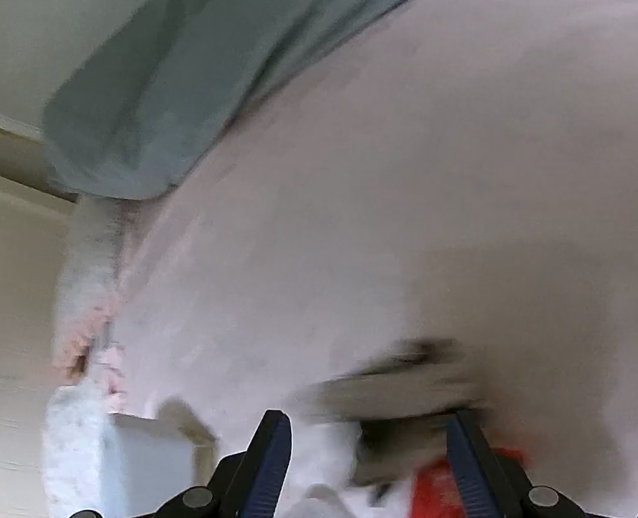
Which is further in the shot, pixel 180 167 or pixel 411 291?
pixel 180 167

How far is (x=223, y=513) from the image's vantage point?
74mm

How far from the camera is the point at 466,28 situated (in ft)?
0.98

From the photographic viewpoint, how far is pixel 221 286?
0.44 meters

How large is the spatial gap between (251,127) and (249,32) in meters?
0.14

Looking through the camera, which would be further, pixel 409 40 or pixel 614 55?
pixel 409 40

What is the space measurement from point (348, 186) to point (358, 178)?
1.2 centimetres

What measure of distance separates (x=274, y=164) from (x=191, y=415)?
297 mm

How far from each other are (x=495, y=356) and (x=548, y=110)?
162mm

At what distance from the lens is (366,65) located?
0.39m

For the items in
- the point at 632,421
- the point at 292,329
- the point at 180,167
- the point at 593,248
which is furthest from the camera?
the point at 180,167

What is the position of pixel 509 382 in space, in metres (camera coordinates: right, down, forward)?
(0.099, 0.063, 0.186)

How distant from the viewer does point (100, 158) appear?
0.61 m

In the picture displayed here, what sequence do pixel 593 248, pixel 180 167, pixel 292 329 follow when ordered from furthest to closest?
pixel 180 167, pixel 292 329, pixel 593 248

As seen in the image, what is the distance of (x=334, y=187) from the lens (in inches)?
13.90

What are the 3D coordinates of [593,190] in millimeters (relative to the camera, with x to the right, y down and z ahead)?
(148, -44, 182)

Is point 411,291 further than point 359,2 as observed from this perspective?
No

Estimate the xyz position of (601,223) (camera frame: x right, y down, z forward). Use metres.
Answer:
(0.146, -0.024, 0.174)

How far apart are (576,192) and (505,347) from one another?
0.10 m

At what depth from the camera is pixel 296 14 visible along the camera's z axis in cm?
42.9

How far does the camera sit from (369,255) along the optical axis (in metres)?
0.29

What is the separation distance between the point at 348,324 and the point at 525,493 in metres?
0.22

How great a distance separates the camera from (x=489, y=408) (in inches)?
7.41
